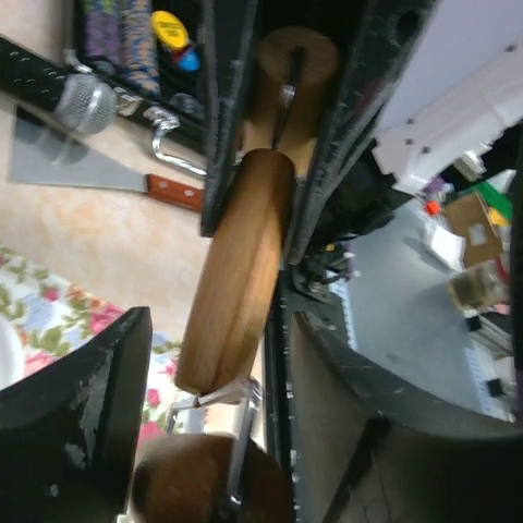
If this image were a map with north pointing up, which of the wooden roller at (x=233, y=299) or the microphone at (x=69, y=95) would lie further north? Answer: The microphone.
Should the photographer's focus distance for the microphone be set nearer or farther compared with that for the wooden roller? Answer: Farther.
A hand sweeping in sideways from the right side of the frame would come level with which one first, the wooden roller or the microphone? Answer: The wooden roller.
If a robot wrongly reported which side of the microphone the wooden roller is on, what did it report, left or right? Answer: Left.
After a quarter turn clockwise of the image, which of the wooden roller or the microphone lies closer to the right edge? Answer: The microphone.
